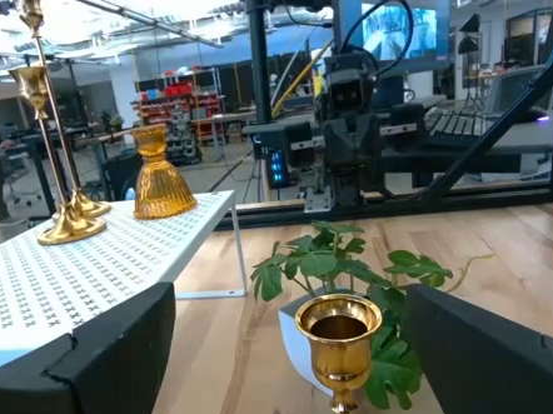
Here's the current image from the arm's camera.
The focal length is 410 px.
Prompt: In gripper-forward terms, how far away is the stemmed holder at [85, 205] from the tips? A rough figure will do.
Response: 35 cm forward.

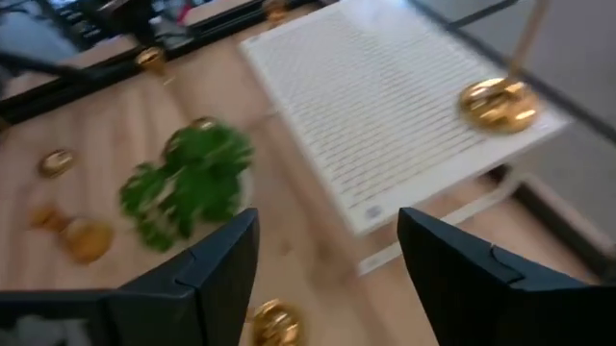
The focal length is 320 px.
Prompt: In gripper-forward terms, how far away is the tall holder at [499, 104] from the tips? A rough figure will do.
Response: 19 cm forward.

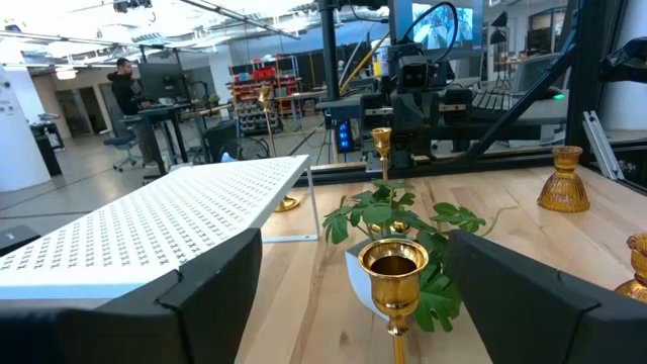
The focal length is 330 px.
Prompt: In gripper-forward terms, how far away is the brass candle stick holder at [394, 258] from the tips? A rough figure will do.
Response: 5 cm forward.

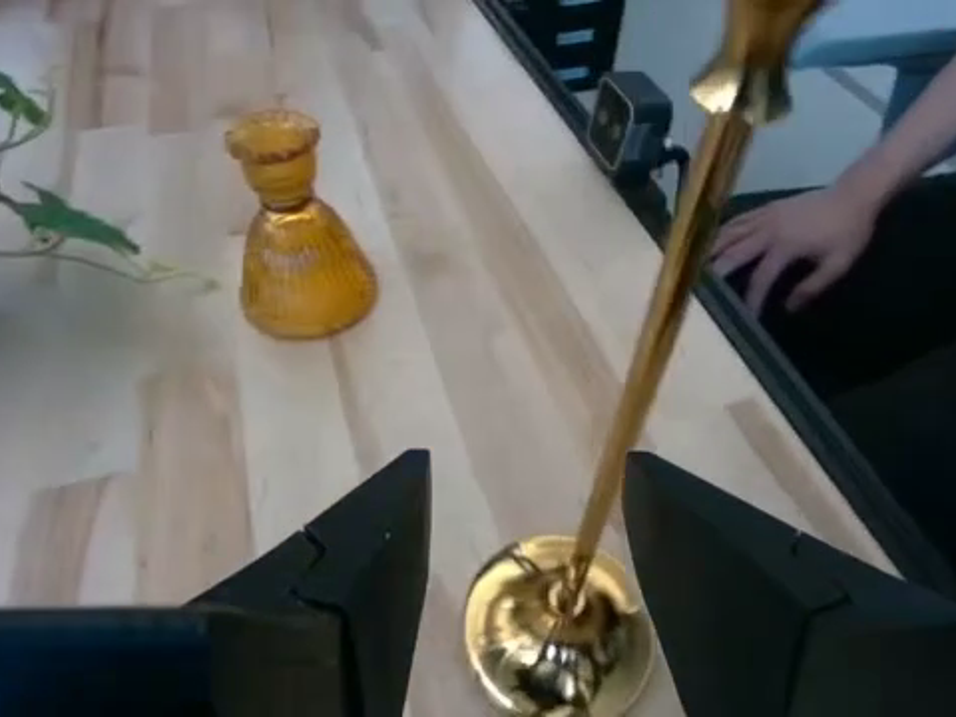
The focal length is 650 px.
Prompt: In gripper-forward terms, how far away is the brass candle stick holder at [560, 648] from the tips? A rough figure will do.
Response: 8 cm forward.

